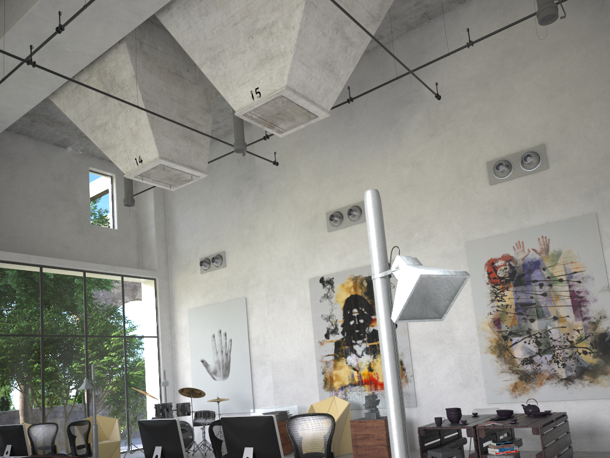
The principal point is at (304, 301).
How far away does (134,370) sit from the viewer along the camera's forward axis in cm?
3430

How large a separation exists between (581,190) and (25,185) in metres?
13.0

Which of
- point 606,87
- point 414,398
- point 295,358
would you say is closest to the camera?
point 606,87

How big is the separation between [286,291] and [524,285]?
214 inches

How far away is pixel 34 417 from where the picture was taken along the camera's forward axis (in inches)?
1051

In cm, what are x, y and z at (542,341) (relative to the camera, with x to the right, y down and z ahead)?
(409, 68, 902)

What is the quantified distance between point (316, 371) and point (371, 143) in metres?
5.20

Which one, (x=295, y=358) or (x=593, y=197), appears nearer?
(x=593, y=197)

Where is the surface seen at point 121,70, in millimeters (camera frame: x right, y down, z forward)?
(-3381, -4263, 9659)

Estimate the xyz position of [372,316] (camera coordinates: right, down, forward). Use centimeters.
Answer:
(142, 31, 1109)

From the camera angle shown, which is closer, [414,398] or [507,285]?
[507,285]

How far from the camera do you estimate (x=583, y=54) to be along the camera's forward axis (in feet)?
29.3

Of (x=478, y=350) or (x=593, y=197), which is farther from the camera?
(x=478, y=350)

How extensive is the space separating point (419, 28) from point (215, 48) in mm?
4761

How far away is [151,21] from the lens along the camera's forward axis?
10.0m

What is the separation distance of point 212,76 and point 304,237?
15.0 ft

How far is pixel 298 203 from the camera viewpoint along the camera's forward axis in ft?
41.1

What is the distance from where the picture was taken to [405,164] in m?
10.9

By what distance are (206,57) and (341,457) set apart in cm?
758

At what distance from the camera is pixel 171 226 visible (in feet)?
52.8

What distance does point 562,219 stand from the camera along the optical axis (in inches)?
353

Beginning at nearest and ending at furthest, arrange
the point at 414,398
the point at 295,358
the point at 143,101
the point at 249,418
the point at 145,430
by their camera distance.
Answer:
the point at 249,418 → the point at 145,430 → the point at 143,101 → the point at 414,398 → the point at 295,358

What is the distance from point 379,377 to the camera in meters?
10.9
